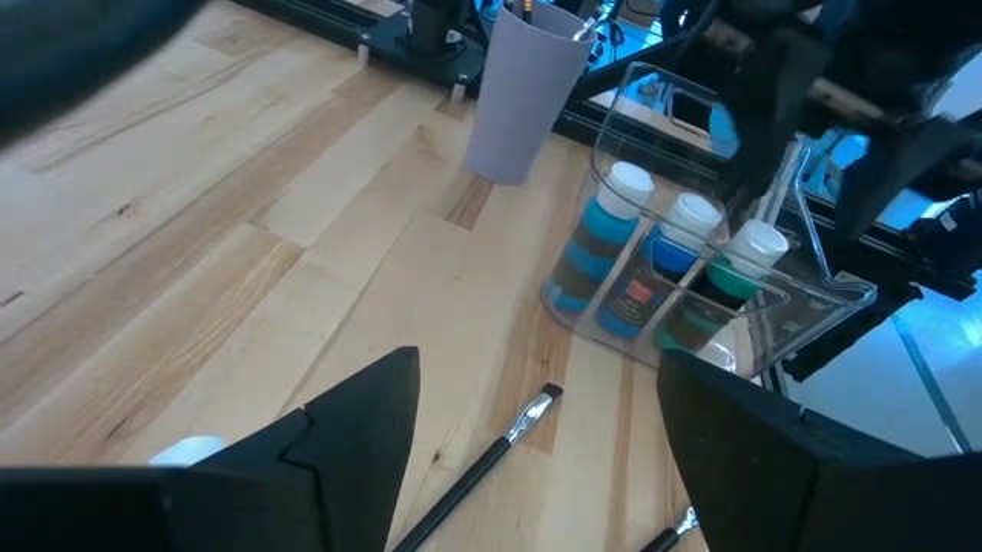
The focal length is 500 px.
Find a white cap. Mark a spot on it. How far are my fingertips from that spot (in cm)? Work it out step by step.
Where the fingertips would meet: pixel (540, 367), depth ≈ 11.0 cm
White cap: pixel (629, 178), depth ≈ 27.9 cm
Forward = object depth - fingertip depth = 27.9 - 11.0 = 16.9 cm
Right of the fingertips ≈ 6.6 cm
Down from the fingertips ≈ -7.6 cm
Total distance = √(forward² + right² + down²) = √(16.9² + 6.6² + (-7.6)²) = 19.7 cm
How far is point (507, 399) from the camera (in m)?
0.28
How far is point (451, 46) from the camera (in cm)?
52.2
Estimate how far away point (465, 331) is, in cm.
30.3
